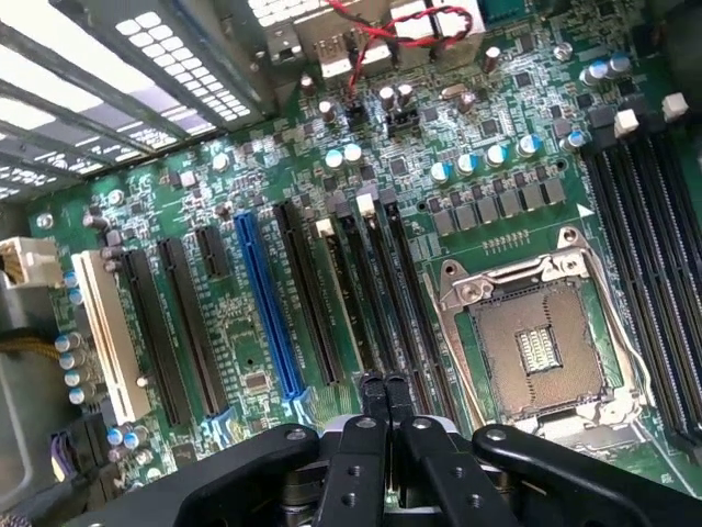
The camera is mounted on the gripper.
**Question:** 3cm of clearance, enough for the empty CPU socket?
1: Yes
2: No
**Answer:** 2

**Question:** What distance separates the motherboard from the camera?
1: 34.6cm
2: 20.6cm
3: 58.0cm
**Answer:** 2

